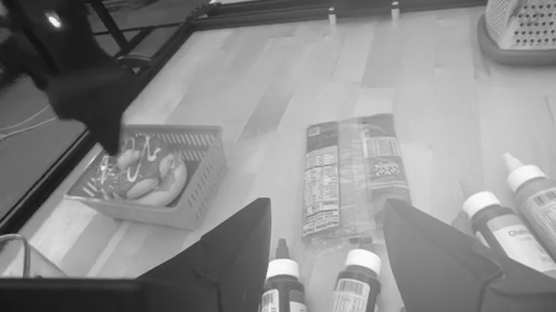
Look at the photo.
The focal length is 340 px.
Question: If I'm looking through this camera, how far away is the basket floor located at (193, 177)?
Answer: ~34.0 centimeters.

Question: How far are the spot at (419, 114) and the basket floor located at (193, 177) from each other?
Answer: ~26.6 centimeters.

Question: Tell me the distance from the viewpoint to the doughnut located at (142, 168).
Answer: ~36.1 centimeters.

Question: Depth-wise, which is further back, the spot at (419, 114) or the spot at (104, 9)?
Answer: The spot at (104, 9).

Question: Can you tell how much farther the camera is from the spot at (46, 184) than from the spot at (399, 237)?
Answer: ~37.2 centimeters.

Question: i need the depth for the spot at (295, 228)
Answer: ~33.2 centimeters.

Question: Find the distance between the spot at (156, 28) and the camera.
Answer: ~319.0 centimeters.

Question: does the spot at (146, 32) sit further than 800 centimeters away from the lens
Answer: No.

